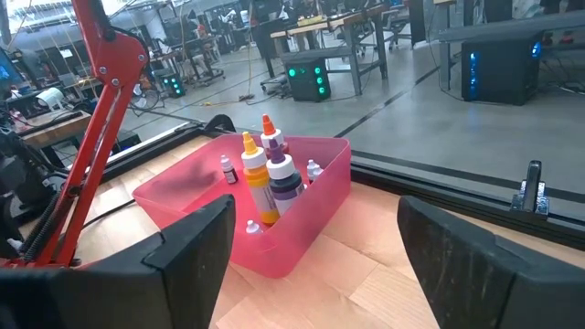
What distance is the tray @ (294, 239) from the robot's fingertips? Use a full sentence.
Answer: The straight-line distance between the gripper tips and the tray @ (294, 239) is 20.6cm.
